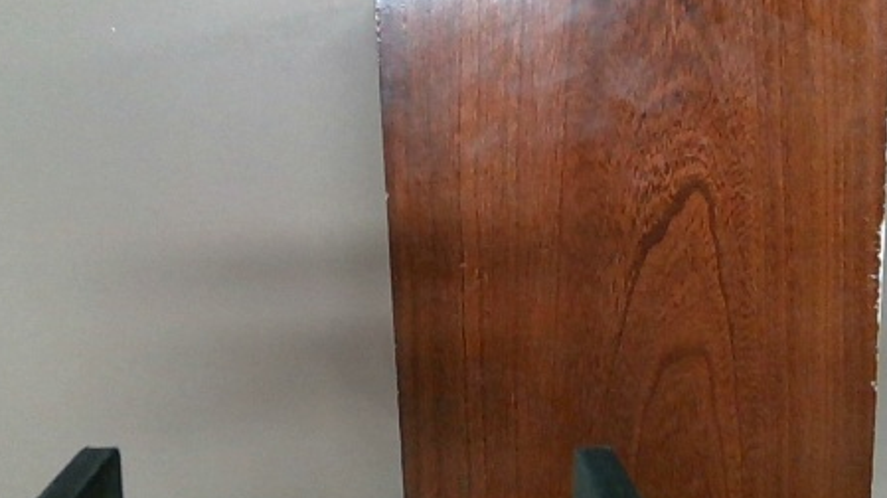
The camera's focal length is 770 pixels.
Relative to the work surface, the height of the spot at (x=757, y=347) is 21.0 centimetres.
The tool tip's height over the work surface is 43.4 centimetres.
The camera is 58.8 centimetres above the work surface.
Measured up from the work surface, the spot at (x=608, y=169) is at 21.1 centimetres.
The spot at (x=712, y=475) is 21.0 centimetres above the work surface.
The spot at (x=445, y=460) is 21.1 centimetres above the work surface.
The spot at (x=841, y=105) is 21.1 centimetres above the work surface.
